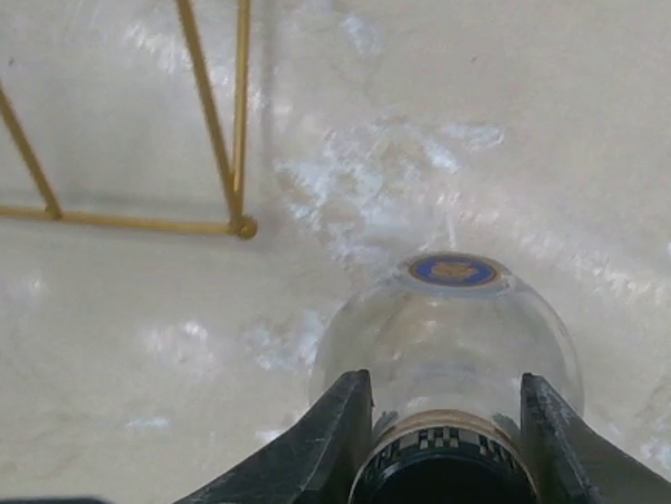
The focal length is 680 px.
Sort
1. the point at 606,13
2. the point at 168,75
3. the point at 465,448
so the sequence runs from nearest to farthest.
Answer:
the point at 465,448, the point at 606,13, the point at 168,75

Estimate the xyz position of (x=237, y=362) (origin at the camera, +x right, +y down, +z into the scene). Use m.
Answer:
(-0.049, 0.057, 0.357)

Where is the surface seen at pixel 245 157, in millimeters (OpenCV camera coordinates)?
(-43, -46, 354)

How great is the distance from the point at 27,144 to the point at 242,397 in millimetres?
161

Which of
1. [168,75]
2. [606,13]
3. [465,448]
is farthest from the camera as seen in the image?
[168,75]

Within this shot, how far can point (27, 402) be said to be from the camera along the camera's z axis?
1.225 feet

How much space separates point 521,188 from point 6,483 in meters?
0.31

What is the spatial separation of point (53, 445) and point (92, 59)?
197mm

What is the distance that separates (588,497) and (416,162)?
277 millimetres

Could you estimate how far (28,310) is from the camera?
1.220 ft

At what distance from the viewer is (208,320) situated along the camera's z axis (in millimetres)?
359

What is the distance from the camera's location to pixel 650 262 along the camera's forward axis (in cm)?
32.5

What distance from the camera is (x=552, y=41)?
33.1cm

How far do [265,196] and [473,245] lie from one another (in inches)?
4.23

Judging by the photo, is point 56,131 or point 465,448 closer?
point 465,448

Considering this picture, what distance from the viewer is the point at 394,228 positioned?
34.4 centimetres

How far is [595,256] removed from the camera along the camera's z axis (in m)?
0.33

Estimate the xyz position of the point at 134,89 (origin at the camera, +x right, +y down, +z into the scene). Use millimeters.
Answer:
(-97, -79, 361)

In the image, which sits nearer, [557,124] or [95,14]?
[557,124]

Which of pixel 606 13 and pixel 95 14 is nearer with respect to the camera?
pixel 606 13

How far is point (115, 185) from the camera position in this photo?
1.194 ft

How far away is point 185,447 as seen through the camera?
1.188ft

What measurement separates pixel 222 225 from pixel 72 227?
0.250ft
